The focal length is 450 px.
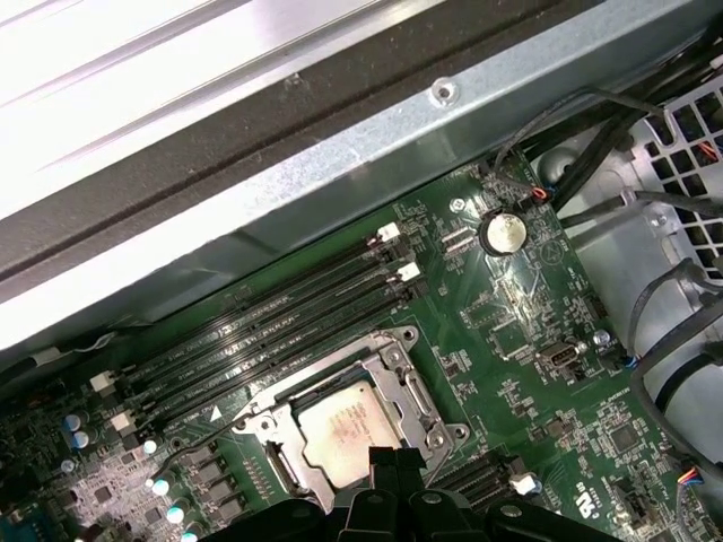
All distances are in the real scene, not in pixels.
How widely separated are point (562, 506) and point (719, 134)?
190 millimetres

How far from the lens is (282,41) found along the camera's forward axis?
9.60 inches

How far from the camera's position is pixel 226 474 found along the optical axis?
217mm

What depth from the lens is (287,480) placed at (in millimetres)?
216

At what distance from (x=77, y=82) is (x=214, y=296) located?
141mm

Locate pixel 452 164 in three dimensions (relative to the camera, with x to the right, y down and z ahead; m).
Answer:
(0.044, -0.054, 0.213)

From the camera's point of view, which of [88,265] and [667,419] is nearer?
[88,265]

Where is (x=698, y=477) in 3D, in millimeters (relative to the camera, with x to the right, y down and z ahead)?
(163, 96, 212)

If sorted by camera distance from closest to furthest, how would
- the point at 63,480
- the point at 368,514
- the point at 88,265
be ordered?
1. the point at 88,265
2. the point at 368,514
3. the point at 63,480

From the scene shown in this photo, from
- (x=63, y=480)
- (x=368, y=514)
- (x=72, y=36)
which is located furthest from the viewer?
(x=72, y=36)

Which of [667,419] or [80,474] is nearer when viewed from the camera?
[80,474]

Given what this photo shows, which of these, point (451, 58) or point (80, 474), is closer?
point (451, 58)

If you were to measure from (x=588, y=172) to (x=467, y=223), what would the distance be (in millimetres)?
74

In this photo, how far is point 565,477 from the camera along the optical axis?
0.743 ft

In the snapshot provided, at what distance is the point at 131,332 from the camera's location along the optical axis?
0.701ft

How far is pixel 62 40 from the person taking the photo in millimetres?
237

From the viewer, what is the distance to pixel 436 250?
22.5 cm

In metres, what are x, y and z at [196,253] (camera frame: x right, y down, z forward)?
(-0.028, -0.004, 0.076)

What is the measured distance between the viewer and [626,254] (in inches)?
9.64

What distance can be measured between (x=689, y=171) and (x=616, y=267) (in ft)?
0.190

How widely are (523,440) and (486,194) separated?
0.126m

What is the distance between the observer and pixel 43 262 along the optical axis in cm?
7.2

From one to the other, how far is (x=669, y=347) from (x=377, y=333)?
0.126 m
